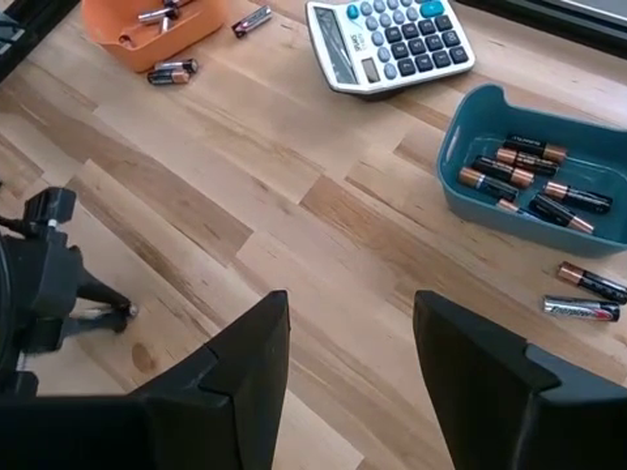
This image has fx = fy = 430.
### Which answer, left or right, is the mistaken side of the gripper where the Duracell battery at (601, 286) sits in the camera view?
left

### If the copper-topped black battery at (490, 167) shifted slightly right in the frame, would the horizontal distance between the copper-topped black battery at (490, 167) and the Duracell battery at (601, 286) shrink?
yes

### A gripper sweeps horizontally across the image from the left edge to the right edge. Which does it pass first, the copper-topped black battery at (490, 167) or the calculator at (389, 43)?
the calculator

### In a list sorted by decreasing x-coordinate, would an object exactly at the image centre come before or after the teal bin at (621, 163)?
after

